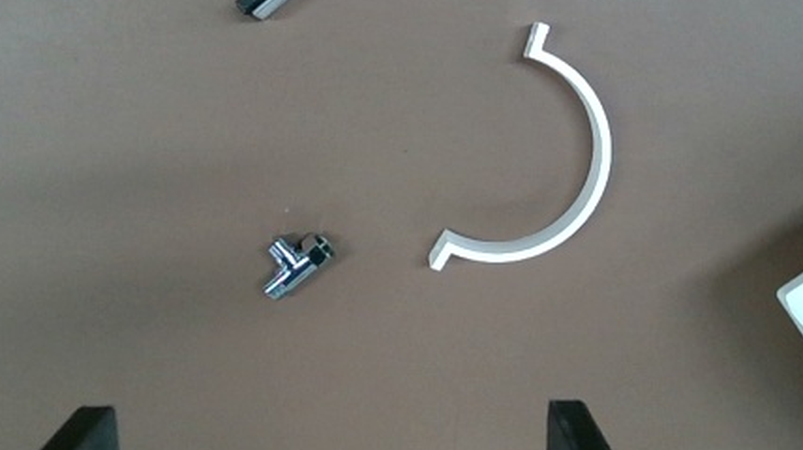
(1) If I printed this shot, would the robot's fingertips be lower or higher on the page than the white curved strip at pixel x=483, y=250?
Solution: lower
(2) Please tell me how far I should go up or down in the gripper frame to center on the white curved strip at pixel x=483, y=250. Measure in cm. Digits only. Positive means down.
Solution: +4.9
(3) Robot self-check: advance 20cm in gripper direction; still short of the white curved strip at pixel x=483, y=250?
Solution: yes
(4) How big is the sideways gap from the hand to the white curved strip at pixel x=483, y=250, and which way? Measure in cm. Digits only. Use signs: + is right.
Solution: +8.4
